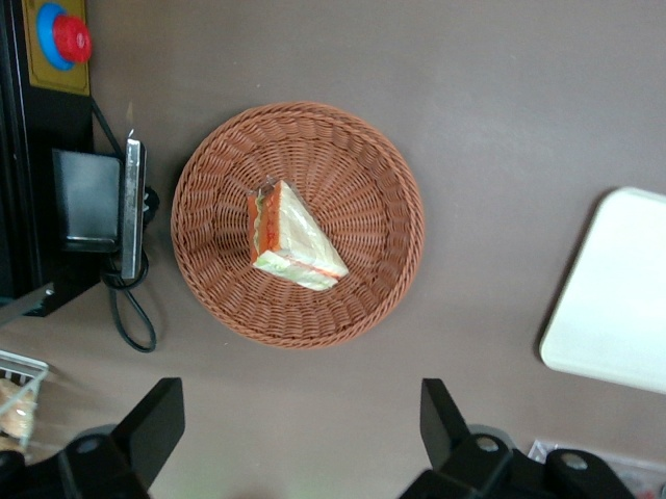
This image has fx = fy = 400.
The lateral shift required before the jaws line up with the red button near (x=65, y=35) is 241 millimeters left.
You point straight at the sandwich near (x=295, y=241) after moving 28 millimeters left and 24 millimeters up.
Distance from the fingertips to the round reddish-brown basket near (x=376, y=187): 364 millimeters.
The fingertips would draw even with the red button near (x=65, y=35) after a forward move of 256 millimeters.
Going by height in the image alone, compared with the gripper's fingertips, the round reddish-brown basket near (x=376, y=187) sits higher.
